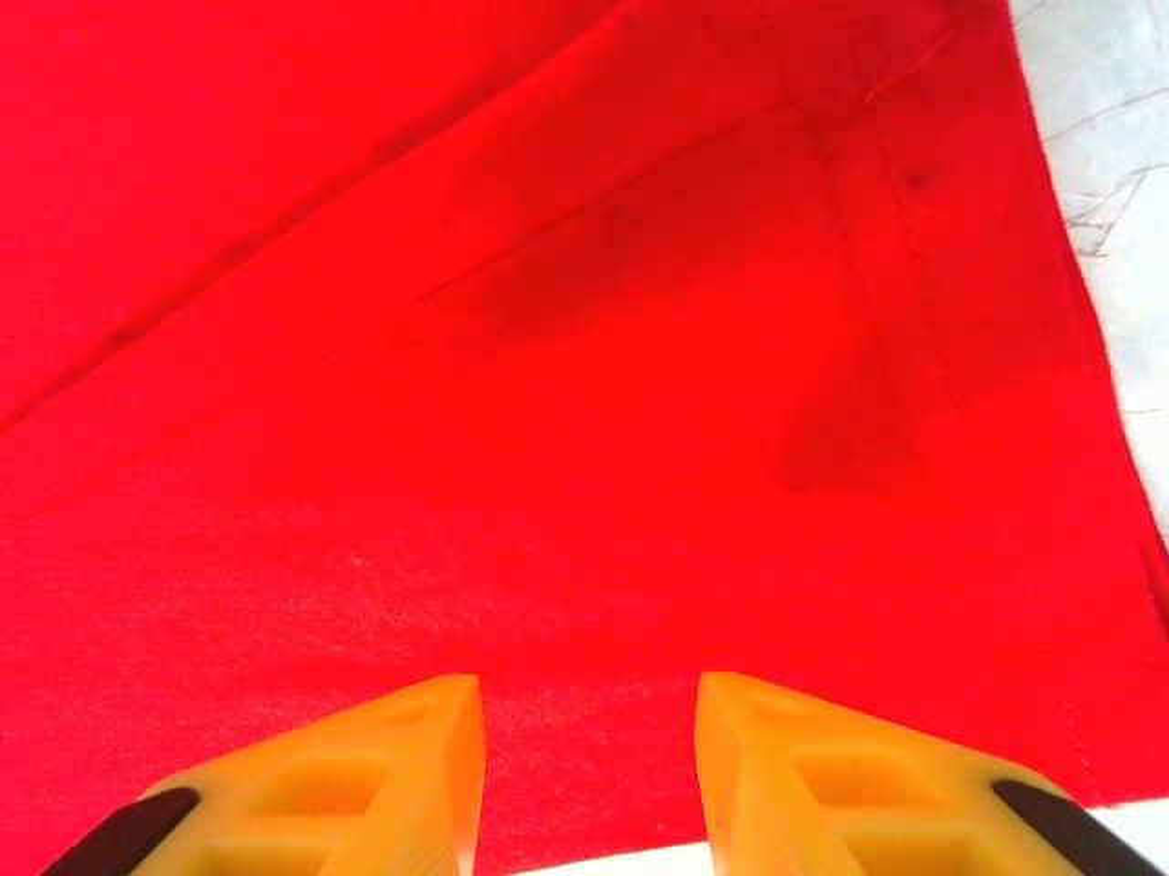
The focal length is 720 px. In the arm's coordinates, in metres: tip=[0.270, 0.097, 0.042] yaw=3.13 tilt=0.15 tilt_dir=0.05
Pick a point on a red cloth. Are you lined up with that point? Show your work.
Red cloth: pixel (680, 356)
Where the gripper would land: (615, 562)
Error right in the image ≈ 0.009 m
Error up in the image ≈ 0.037 m
Image right, in the arm's axes = (cos(yaw), sin(yaw)) = (cos(3.13), sin(3.13)) = (-1.000, 0.012)
Image up, in the arm's axes = (-sin(yaw), cos(yaw)) = (-0.012, -1.000)
Move = error right × image right + error up × image up = 0.009 × (-1.000, 0.012) + 0.037 × (-0.012, -1.000) = (-0.009, -0.037) m
New position = tip + move = (0.270, 0.097) + (-0.009, -0.037) = (0.261, 0.060) m
Distance to move = √((-0.009)² + (-0.037)²) = 0.038 m
Lined up (within 0.02 m)? 0.038 ≥ 0.02, so no
